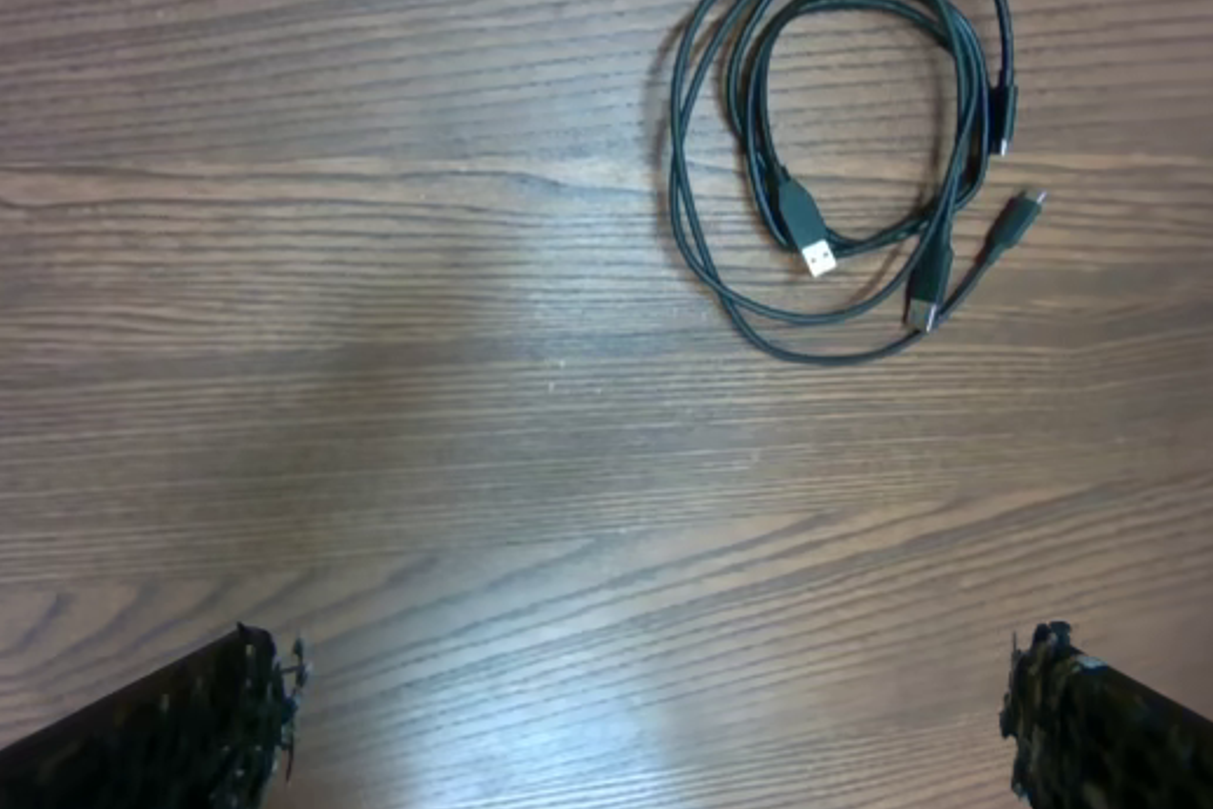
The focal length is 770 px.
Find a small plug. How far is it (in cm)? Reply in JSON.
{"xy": [801, 214], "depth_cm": 31.8}
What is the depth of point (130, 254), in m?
0.284
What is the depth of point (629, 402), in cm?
33.3
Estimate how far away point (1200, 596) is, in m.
0.418
